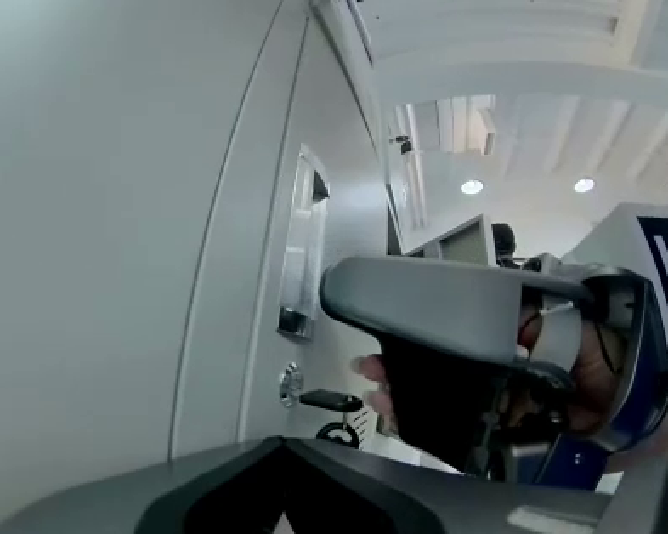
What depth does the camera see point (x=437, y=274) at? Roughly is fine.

0.09 meters

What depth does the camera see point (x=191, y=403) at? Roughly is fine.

0.06 meters

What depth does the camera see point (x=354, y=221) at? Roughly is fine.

0.24 meters

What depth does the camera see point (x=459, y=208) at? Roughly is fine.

6.18 meters

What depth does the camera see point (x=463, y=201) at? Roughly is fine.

6.03 meters

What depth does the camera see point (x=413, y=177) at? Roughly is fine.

5.64 meters

